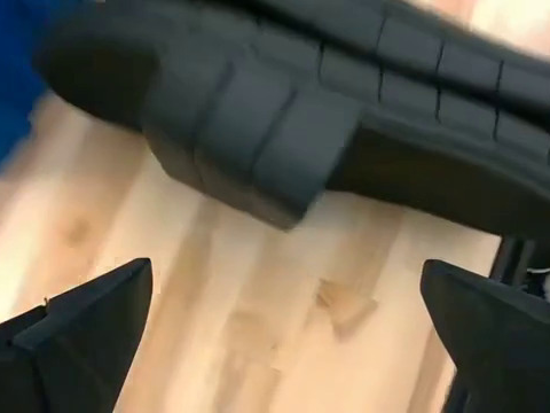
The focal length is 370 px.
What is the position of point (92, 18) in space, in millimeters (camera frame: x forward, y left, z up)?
(147, 75, 77)

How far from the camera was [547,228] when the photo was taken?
200 millimetres

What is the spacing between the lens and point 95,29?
0.481ft

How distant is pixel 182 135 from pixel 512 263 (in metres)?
0.226

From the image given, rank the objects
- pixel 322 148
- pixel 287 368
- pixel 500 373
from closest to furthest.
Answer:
1. pixel 500 373
2. pixel 322 148
3. pixel 287 368

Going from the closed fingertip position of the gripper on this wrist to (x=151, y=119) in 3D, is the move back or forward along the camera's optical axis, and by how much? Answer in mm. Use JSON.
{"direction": "forward", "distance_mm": 41}

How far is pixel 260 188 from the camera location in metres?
0.152

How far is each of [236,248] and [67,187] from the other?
0.118 m

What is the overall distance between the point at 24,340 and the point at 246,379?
0.197 m

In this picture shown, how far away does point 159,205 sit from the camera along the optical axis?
0.238 meters

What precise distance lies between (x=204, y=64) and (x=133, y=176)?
118 mm

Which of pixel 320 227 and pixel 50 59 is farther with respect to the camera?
pixel 320 227

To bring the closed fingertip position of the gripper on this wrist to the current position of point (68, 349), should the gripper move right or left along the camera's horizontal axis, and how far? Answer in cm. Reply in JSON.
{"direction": "left", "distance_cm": 4.2}

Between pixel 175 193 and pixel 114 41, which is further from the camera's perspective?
pixel 175 193

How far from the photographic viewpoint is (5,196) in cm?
23.1

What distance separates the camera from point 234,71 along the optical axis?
0.484ft

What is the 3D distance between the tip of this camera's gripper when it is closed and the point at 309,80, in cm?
8.5

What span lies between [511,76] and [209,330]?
0.691 feet

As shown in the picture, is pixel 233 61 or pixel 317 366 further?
pixel 317 366

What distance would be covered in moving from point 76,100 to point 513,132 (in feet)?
0.695

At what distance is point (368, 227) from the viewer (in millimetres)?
247

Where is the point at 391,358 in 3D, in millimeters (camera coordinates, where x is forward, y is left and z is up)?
(240, -74, -97)

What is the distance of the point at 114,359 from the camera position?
0.268 feet

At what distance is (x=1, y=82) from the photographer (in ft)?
0.641

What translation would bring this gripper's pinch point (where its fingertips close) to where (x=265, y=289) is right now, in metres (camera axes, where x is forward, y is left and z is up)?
(0.129, 0.011, -0.033)

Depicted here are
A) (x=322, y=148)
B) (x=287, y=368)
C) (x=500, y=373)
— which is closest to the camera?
(x=500, y=373)

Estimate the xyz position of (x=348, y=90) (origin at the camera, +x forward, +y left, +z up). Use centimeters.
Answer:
(15.9, -3.1, 4.9)
